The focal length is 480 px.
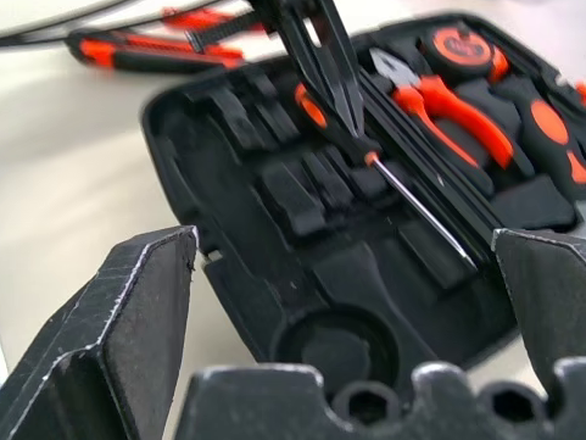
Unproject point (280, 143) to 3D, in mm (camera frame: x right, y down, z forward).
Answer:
(-7, -50, 318)

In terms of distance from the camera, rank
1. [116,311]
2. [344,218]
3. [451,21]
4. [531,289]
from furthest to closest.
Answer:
[451,21] > [344,218] > [531,289] > [116,311]

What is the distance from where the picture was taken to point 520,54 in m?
0.360

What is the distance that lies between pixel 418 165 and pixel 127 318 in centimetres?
24.5

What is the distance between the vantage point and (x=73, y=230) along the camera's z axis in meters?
0.288

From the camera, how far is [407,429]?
46 millimetres

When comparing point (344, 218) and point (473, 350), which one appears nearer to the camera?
point (473, 350)

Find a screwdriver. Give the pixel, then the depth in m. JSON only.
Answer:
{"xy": [418, 205], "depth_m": 0.273}

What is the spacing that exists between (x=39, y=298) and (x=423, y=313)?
201 millimetres

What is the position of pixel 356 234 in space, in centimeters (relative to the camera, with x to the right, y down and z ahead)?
(3.6, 0.8, 27.2)

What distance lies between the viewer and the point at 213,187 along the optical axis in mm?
298

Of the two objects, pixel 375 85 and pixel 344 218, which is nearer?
pixel 344 218

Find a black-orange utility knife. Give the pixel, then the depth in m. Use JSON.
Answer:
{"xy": [149, 51], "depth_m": 0.372}

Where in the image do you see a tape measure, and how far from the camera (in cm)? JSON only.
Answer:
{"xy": [457, 46], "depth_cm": 36.1}

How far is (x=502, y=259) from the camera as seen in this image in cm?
10.0

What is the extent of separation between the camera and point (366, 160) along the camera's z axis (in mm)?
293

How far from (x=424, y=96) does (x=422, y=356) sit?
0.188 meters

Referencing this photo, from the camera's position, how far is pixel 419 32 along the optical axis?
38.0cm

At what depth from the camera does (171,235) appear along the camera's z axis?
0.301ft

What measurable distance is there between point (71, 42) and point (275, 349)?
295mm
